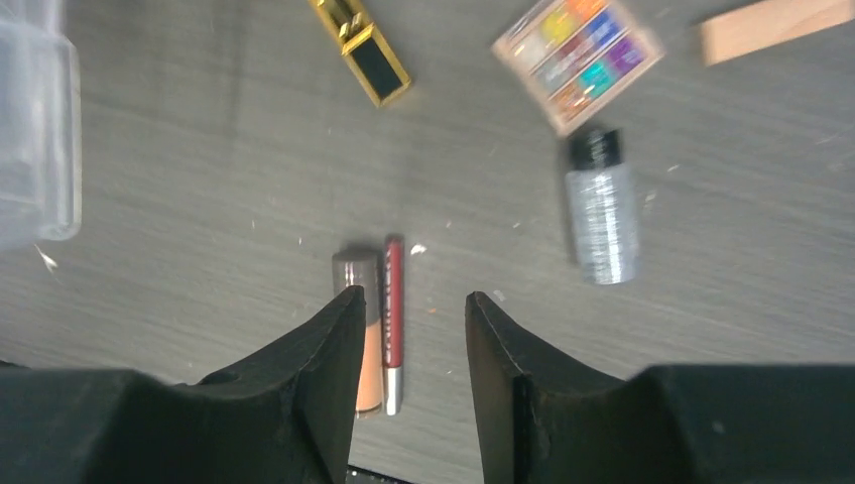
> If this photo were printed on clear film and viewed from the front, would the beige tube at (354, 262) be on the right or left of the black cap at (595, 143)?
left
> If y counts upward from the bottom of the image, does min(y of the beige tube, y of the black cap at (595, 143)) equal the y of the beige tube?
yes
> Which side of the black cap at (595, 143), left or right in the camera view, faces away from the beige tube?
right
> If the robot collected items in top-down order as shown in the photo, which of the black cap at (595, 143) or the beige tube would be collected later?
the beige tube
